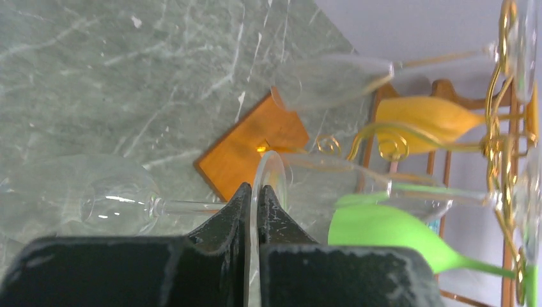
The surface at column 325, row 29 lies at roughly 23.9 in from the camera.
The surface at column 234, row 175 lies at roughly 16.2 in from the camera.
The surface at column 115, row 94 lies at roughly 12.6 in from the camera.
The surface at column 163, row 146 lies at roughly 14.2 in from the camera.
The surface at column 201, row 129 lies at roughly 15.6 in from the camera.
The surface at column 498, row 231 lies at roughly 26.4 in from the camera.
